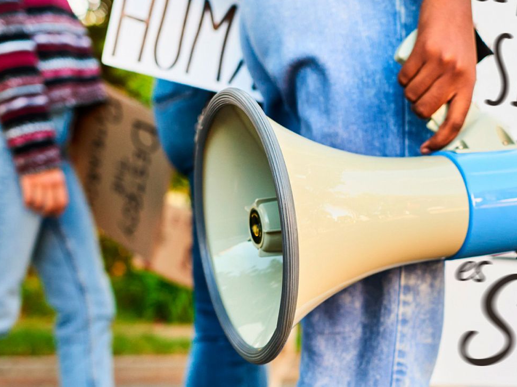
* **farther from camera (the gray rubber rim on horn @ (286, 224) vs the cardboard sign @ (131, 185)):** the cardboard sign
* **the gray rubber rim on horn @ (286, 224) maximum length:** 22.1 cm
